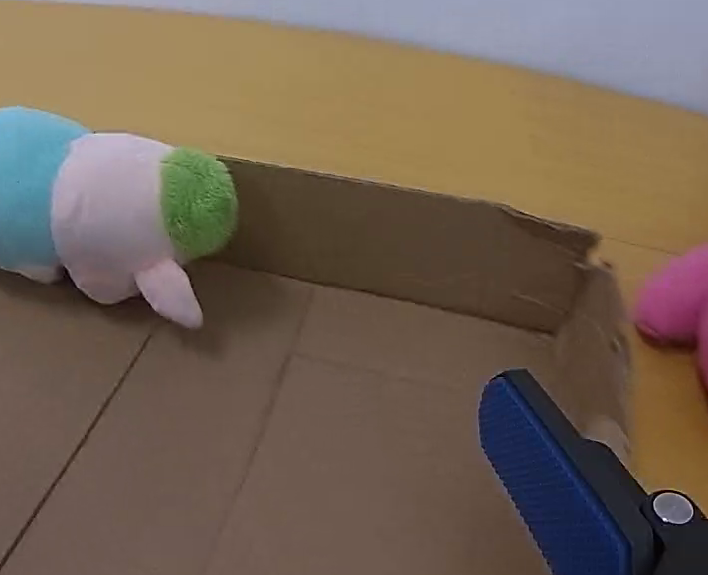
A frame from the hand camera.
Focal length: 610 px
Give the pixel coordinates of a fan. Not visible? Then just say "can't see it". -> can't see it
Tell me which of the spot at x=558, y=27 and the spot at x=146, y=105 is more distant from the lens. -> The spot at x=558, y=27
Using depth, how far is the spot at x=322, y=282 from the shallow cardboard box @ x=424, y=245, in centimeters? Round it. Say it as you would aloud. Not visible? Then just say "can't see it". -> Seven centimetres
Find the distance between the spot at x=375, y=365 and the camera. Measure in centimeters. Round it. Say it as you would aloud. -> Thirty-six centimetres
